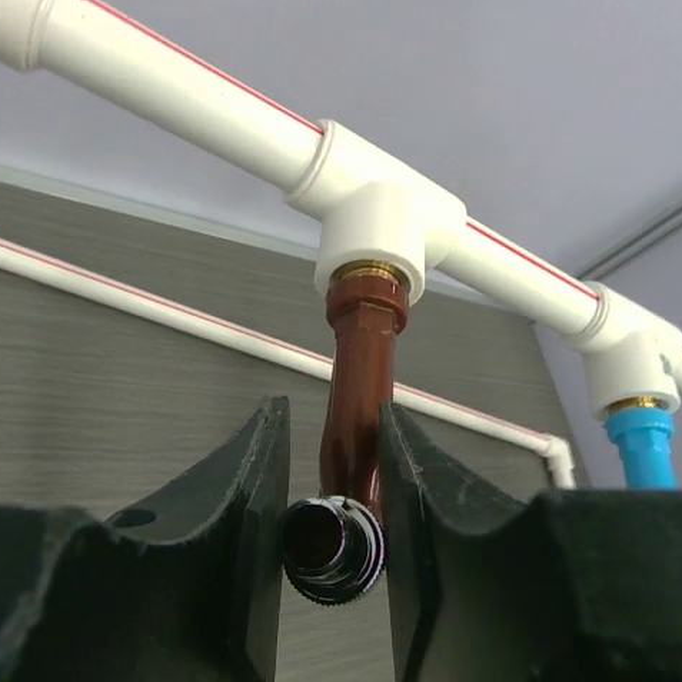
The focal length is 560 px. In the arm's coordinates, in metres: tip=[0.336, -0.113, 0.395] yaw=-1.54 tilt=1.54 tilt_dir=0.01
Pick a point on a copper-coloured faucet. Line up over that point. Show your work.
Copper-coloured faucet: pixel (358, 379)
Spot straight below the gripper: (44, 637)
Offset right in the image ≈ 0.012 m
Offset up in the image ≈ 0.017 m
Image right, in the arm's axes = (cos(yaw), sin(yaw)) = (cos(-1.54), sin(-1.54)) = (0.031, -1.000)
Image up, in the arm's axes = (-sin(yaw), cos(yaw)) = (1.000, 0.031)
Move = offset right × image right + offset up × image up = 0.012 × (0.031, -1.000) + 0.017 × (1.000, 0.031) = (0.017, -0.011) m
Target = tip + move = (0.336, -0.113) + (0.017, -0.011) = (0.353, -0.124) m
Length of the move = √(0.017² + (-0.011)²) = 0.02025 m
Lined up before the move (within 0.02 m)? 0.02025 ≥ 0.02, so no
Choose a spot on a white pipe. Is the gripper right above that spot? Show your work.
White pipe: pixel (166, 70)
Spot straight below the gripper: (44, 637)
Offset right in the image ≈ -0.067 m, ignoring height (the point only appears right of the landing spot because of the viewpoint)
Offset up in the image ≈ 0.091 m
Image right, in the arm's axes = (cos(yaw), sin(yaw)) = (cos(-1.54), sin(-1.54)) = (0.031, -1.000)
Image up, in the arm's axes = (-sin(yaw), cos(yaw)) = (1.000, 0.031)
Move = offset right × image right + offset up × image up = -0.067 × (0.031, -1.000) + 0.091 × (1.000, 0.031) = (0.089, 0.070) m
Target = tip + move = (0.336, -0.113) + (0.089, 0.070) = (0.425, -0.043) m
Length of the move = √(0.089² + 0.070²) = 0.113 m
Lined up (within 0.02 m)? 0.113 ≥ 0.02, so no
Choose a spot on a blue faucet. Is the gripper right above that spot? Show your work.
Blue faucet: pixel (644, 443)
Spot straight below the gripper: (44, 637)
Offset right in the image ≈ 0.161 m
Offset up in the image ≈ 0.036 m
Image right, in the arm's axes = (cos(yaw), sin(yaw)) = (cos(-1.54), sin(-1.54)) = (0.031, -1.000)
Image up, in the arm's axes = (-sin(yaw), cos(yaw)) = (1.000, 0.031)
Move = offset right × image right + offset up × image up = 0.161 × (0.031, -1.000) + 0.036 × (1.000, 0.031) = (0.041, -0.160) m
Target = tip + move = (0.336, -0.113) + (0.041, -0.160) = (0.377, -0.273) m
Length of the move = √(0.041² + (-0.160)²) = 0.165 m
Lined up (within 0.02 m)? 0.165 ≥ 0.02, so no
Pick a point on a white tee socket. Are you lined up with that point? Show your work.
White tee socket: pixel (372, 210)
Spot straight below the gripper: (44, 637)
Offset right in the image ≈ 0.008 m
Offset up in the image ≈ 0.075 m
Image right, in the arm's axes = (cos(yaw), sin(yaw)) = (cos(-1.54), sin(-1.54)) = (0.031, -1.000)
Image up, in the arm's axes = (-sin(yaw), cos(yaw)) = (1.000, 0.031)
Move = offset right × image right + offset up × image up = 0.008 × (0.031, -1.000) + 0.075 × (1.000, 0.031) = (0.075, -0.006) m
Target = tip + move = (0.336, -0.113) + (0.075, -0.006) = (0.411, -0.119) m
Length of the move = √(0.075² + (-0.006)²) = 0.075 m
Lined up (within 0.02 m)? 0.075 ≥ 0.02, so no
